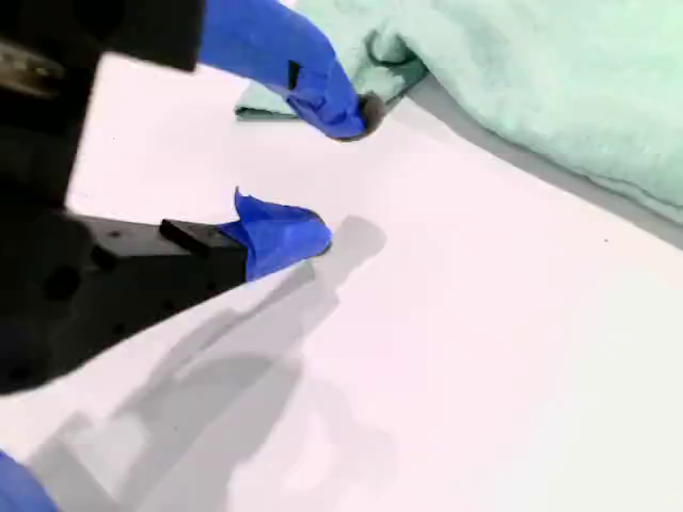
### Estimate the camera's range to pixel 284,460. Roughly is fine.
13 cm

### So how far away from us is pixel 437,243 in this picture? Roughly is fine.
15 cm

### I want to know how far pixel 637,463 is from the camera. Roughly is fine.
11 cm

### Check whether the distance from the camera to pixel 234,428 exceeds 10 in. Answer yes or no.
no

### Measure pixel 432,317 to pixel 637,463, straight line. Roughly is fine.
6 cm

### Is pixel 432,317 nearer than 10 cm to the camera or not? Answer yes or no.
no

